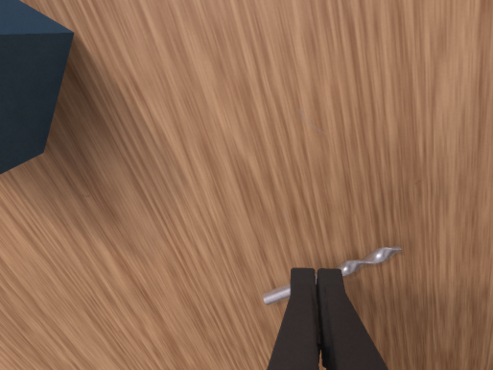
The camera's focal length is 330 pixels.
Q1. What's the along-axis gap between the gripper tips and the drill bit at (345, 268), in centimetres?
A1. 1.5

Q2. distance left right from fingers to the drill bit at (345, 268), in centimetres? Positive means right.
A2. 1.4

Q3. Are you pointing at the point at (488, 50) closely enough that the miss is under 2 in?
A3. No.

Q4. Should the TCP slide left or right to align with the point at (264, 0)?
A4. left

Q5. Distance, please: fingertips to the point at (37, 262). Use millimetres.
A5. 119

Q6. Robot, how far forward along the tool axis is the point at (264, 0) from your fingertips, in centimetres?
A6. 2.0

